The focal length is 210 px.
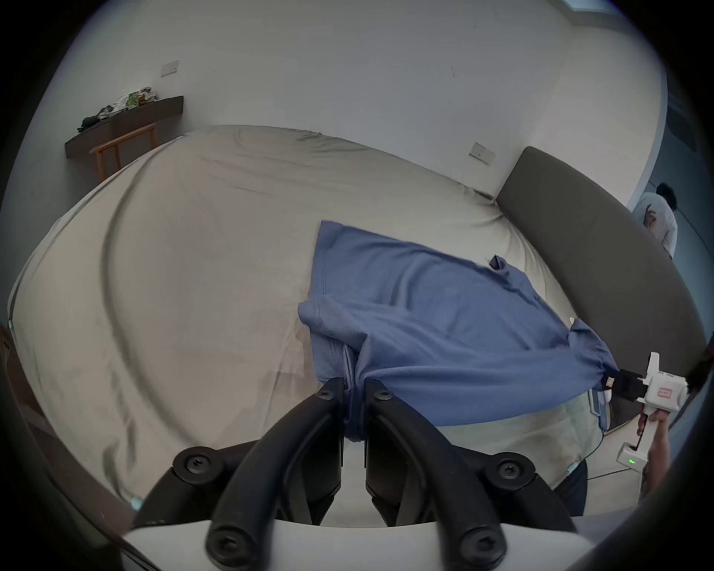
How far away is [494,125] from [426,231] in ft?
3.67

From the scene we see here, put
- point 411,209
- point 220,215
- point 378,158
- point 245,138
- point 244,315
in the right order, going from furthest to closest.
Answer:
1. point 378,158
2. point 245,138
3. point 411,209
4. point 220,215
5. point 244,315

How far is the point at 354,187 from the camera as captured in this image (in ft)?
1.92

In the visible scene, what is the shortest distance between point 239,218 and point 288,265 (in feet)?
0.54

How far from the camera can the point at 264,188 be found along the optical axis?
1.486 ft

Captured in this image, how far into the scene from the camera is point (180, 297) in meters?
0.23

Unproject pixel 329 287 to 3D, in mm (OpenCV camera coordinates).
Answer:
(-39, 3, 296)

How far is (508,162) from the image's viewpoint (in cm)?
102.0

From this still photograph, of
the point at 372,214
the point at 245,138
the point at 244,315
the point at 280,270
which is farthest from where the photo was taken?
the point at 245,138

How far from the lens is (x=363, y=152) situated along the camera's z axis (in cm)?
93.3

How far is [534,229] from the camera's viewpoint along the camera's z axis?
85.0cm

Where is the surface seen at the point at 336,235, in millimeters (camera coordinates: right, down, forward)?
(-37, -92, 383)

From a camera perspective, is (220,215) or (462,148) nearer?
(220,215)

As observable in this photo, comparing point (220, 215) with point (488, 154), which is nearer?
point (220, 215)

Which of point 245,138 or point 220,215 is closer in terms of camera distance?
point 220,215

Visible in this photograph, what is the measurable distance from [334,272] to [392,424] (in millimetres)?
268

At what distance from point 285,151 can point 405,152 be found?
755 millimetres

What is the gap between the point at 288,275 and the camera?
30.6 cm

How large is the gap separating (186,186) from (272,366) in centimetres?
51.1

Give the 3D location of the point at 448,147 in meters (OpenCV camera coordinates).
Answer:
(0.552, -0.840, 1.035)

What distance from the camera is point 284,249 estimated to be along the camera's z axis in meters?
0.34

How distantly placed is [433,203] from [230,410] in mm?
791

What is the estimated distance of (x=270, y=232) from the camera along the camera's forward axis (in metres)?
0.36
